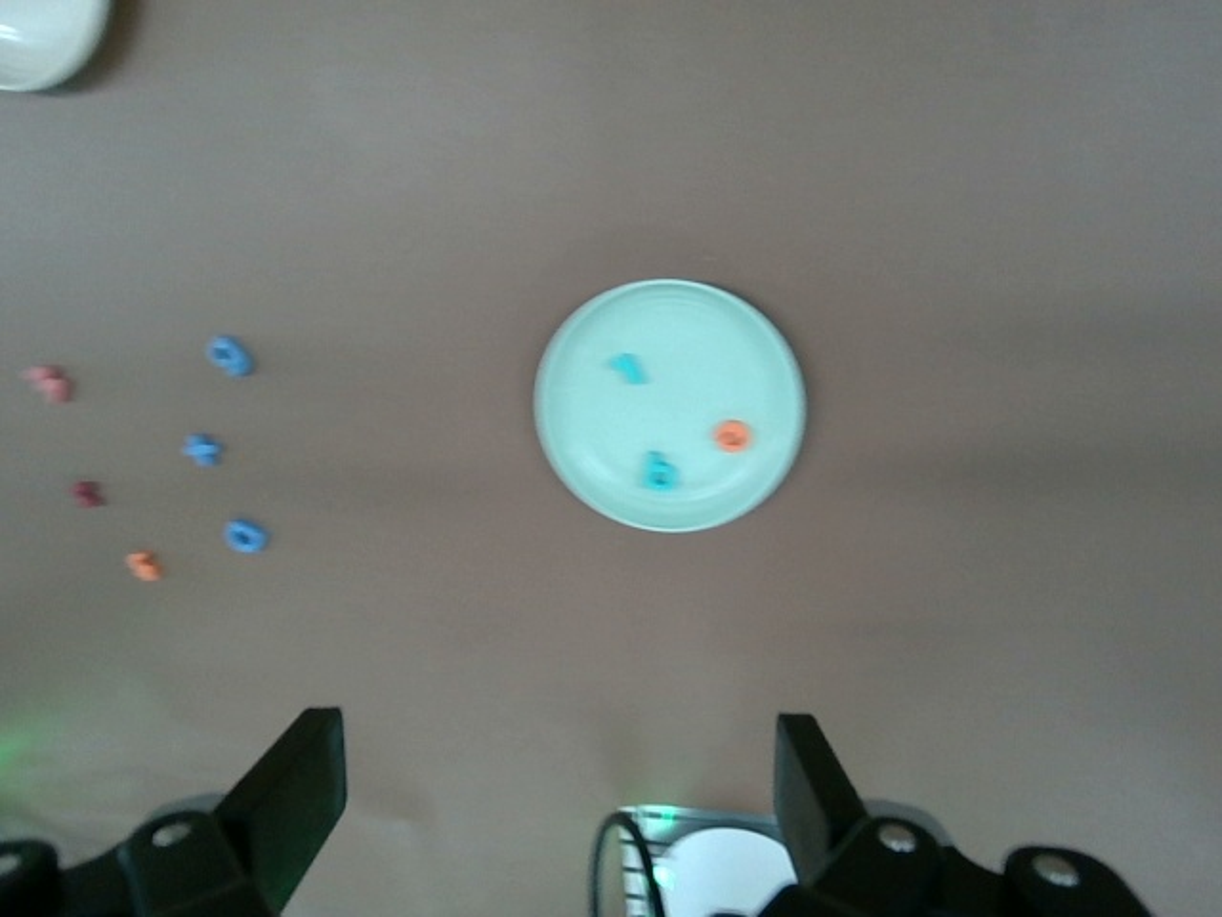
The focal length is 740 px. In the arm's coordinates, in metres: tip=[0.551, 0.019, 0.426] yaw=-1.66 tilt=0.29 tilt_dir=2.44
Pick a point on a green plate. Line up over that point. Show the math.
Green plate: pixel (669, 323)
Going straight down, the gripper lands at: (690, 347)
Gap right in the picture ≈ -0.017 m
Gap up in the picture ≈ 0.018 m
Picture right, in the arm's axes = (cos(yaw), sin(yaw)) = (cos(-1.66), sin(-1.66)) = (-0.089, -0.996)
Picture up, in the arm's axes = (-sin(yaw), cos(yaw)) = (0.996, -0.089)
Move = gap right * picture right + gap up * picture up = -0.017 * (-0.089, -0.996) + 0.018 * (0.996, -0.089) = (0.019, 0.015) m
Goal = tip + move = (0.551, 0.019) + (0.019, 0.015) = (0.570, 0.034) m
Length of the move = sqrt(0.019^2 + 0.015^2) = 0.024 m
Lined up to begin with (within 0.02 m)? 0.024 >= 0.02, so no
